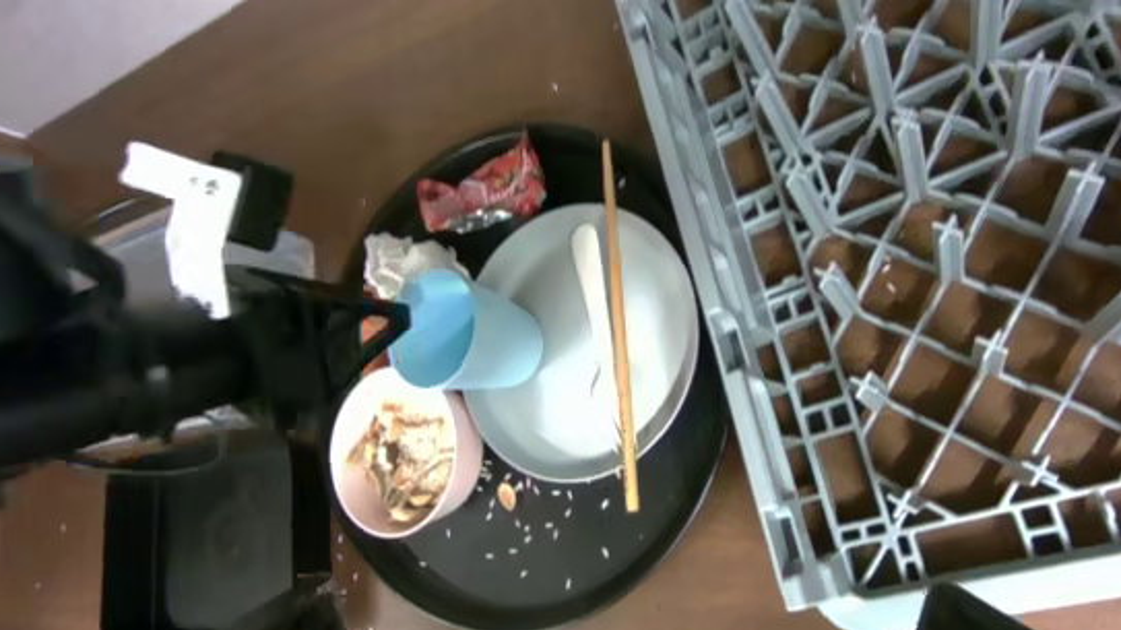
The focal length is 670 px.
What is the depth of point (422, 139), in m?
0.567
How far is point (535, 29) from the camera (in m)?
0.526
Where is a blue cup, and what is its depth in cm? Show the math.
Location: (469, 348)
Edges: (463, 390), (470, 279)
Apparent size = sqrt((470 - 463)**2 + (390 - 279)**2) = 111 px
True size ~ 6.9 cm
Distance from the camera = focal length * true size / apparent size = 670 * 6.9 / 111 = 41.6 cm
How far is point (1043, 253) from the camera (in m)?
0.339
